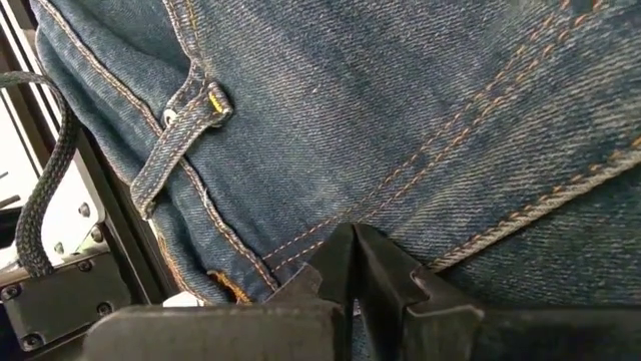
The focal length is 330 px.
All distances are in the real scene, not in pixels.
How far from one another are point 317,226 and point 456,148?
5.2 cm

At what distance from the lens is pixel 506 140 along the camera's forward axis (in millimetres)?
75

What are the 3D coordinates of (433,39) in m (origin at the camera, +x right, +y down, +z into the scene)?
(0.027, -0.036, 0.080)

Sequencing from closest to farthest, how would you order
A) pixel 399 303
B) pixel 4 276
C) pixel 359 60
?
pixel 399 303 < pixel 359 60 < pixel 4 276

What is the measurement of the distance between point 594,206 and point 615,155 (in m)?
0.011

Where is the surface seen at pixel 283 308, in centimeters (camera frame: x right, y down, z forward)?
(-0.4, 1.4, 3.5)

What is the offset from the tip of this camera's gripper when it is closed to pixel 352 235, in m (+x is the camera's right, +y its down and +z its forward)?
(-0.002, -0.004, -0.016)

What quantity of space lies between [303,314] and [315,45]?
0.080 meters

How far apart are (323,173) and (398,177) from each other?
2.5cm

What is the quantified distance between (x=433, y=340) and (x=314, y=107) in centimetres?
7.2

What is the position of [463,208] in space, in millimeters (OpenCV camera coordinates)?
(35, 6, 82)

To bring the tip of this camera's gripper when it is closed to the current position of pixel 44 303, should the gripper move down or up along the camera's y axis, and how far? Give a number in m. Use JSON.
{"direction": "down", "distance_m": 0.034}

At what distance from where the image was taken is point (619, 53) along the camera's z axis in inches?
2.44

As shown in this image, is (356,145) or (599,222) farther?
(356,145)

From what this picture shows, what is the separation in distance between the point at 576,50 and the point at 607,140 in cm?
1.9

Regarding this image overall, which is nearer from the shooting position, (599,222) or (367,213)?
(599,222)

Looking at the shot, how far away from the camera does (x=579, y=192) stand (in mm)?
68

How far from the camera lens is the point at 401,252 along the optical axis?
82 mm

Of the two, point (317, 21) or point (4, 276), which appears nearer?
point (317, 21)

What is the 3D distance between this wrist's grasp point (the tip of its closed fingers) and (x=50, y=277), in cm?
14.4

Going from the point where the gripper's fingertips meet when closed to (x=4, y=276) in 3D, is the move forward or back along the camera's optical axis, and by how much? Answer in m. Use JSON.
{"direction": "forward", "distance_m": 0.037}

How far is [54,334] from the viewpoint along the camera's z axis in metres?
0.143

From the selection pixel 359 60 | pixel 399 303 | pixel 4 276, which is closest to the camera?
pixel 399 303

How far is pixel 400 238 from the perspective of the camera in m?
0.092

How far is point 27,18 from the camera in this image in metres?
0.201

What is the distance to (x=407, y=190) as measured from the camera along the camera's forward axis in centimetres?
9.1

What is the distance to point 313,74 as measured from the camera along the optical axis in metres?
0.097
